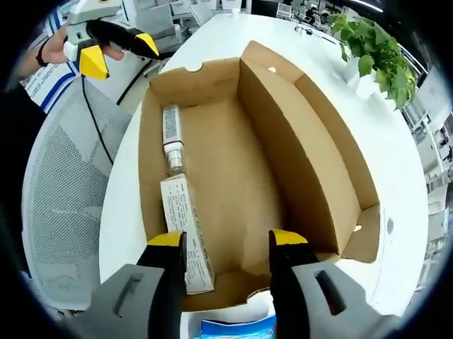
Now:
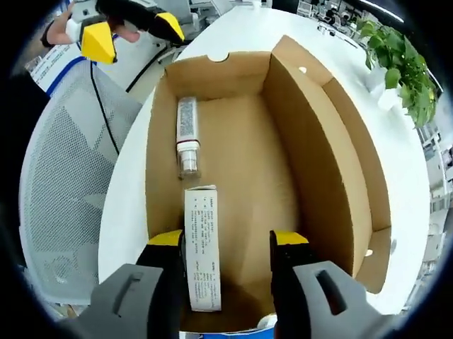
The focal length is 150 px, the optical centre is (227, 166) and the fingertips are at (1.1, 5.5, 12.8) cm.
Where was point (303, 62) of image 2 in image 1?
[272, 63]
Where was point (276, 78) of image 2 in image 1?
[246, 81]
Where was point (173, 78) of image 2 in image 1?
[156, 89]
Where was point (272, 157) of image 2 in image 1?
[251, 152]
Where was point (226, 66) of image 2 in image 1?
[202, 75]
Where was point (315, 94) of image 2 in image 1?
[285, 91]
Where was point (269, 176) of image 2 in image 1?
[249, 169]
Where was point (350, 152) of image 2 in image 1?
[326, 141]
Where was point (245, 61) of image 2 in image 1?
[218, 68]
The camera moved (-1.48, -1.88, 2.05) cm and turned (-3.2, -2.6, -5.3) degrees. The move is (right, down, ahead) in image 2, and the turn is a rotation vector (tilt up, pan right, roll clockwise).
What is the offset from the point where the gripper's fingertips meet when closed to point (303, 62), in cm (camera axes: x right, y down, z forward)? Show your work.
Match in image 1: (272, 63)
Lens distortion: too large to triangulate
Depth by eye ≈ 17.5 cm
Right of the camera ≈ 12.4 cm
Down from the camera ≈ -17.1 cm
From the fingertips = (right, down, depth) − fingertips = (12.4, -17.1, 17.5) − (1.1, 5.5, 12.8) = (11.3, -22.6, 4.7) cm
Is that point where the fingertips would close? no
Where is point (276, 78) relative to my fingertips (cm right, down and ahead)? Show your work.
Match in image 1: (246, 81)
Lens distortion: too large to triangulate
Depth by eye ≈ 17.2 cm
Right of the camera ≈ 6.8 cm
Down from the camera ≈ -12.2 cm
From the fingertips = (right, down, depth) − fingertips = (6.8, -12.2, 17.2) − (1.1, 5.5, 12.8) = (5.7, -17.7, 4.4) cm
Is that point where the fingertips would close? no
